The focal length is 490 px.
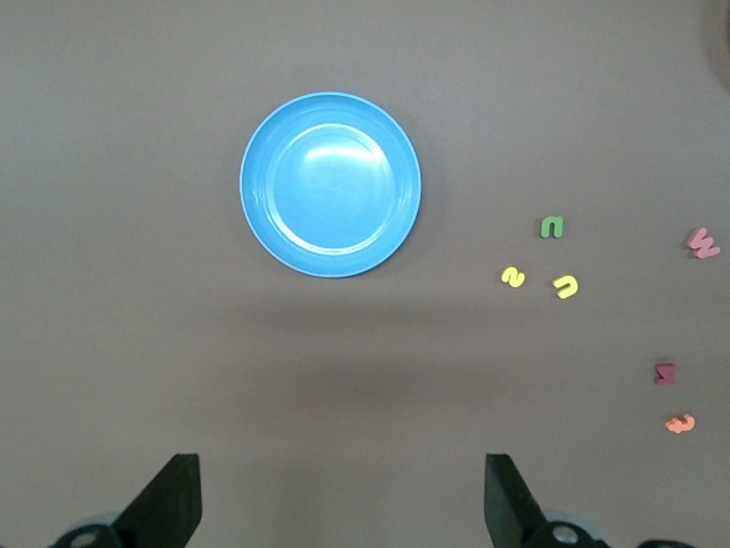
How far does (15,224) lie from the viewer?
0.572 meters

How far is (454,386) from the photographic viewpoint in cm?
57.9

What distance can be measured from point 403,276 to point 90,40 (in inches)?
17.01

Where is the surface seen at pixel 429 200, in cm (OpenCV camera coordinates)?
(7.3, -8.3, 54.6)

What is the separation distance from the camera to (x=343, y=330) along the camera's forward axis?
1.883 ft

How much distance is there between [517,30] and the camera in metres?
0.512

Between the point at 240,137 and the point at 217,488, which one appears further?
the point at 217,488

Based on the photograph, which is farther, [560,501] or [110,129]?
[560,501]

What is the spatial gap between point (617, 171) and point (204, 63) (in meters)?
0.471

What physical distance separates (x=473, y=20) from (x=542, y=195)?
0.660 feet

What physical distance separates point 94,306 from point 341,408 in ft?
1.058

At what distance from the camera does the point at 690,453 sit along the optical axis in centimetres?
58.0

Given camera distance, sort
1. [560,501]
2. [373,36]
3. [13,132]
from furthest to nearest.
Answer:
[560,501], [13,132], [373,36]

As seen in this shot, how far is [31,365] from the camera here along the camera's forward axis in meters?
0.600

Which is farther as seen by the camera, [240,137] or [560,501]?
[560,501]

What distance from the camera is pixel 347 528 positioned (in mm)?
616

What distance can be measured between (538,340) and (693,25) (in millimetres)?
373

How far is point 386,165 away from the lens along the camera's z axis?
53.5 centimetres

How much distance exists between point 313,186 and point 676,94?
407mm

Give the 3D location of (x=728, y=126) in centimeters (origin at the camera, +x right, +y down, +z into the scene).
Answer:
(39.6, -16.0, 51.7)

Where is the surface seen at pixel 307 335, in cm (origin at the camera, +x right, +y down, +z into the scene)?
(-6.8, 7.3, 57.7)

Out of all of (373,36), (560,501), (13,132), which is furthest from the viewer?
(560,501)

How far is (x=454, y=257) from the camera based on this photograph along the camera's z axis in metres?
0.554
